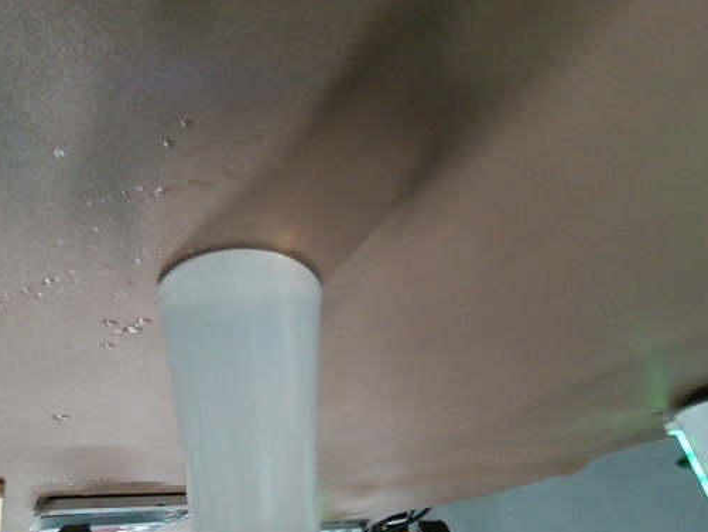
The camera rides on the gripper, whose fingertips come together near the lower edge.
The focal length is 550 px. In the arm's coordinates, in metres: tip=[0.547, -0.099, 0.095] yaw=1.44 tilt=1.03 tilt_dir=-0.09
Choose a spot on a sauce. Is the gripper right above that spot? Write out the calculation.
Sauce: at (249, 456)
Spot straight below the gripper: (240, 240)
Error right in the image ≈ -0.004 m
Error up in the image ≈ -0.040 m
Image right, in the arm's axes = (cos(yaw), sin(yaw)) = (cos(1.44), sin(1.44)) = (0.130, 0.991)
Image up, in the arm's axes = (-sin(yaw), cos(yaw)) = (-0.991, 0.130)
Move = error right · image right + error up · image up = -0.004 · (0.130, 0.991) + (-0.040) · (-0.991, 0.130) = (0.039, -0.009) m
New position = tip + move = (0.547, -0.099) + (0.039, -0.009) = (0.586, -0.108) m
Distance to move = √(0.039² + (-0.009)²) = 0.040 m
Lined up (within 0.02 m)? 0.040 ≥ 0.02, so no
